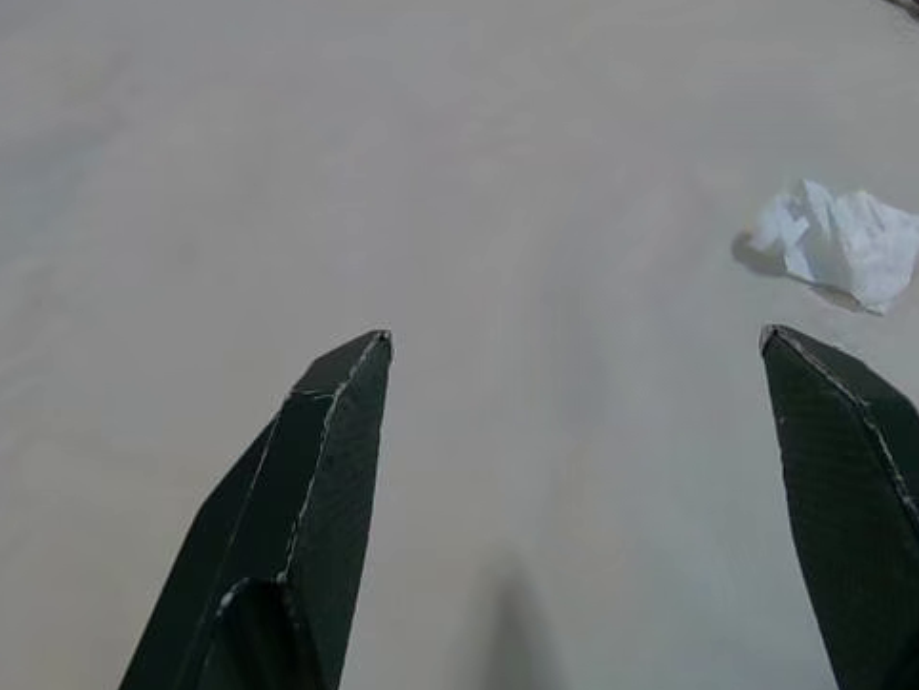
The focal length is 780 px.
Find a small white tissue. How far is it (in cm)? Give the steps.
Location: (851, 243)
Edges: (767, 206), (912, 270)
Size in pixels = sqrt((912 - 767)^2 + (270 - 206)^2) = 158 px
True size: about 5.3 cm
Depth = focal length * true size / size in pixels = 780 * 5.3 / 158 = 26.2 cm
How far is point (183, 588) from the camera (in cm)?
6.5
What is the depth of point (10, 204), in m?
0.279
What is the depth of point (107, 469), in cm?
19.7
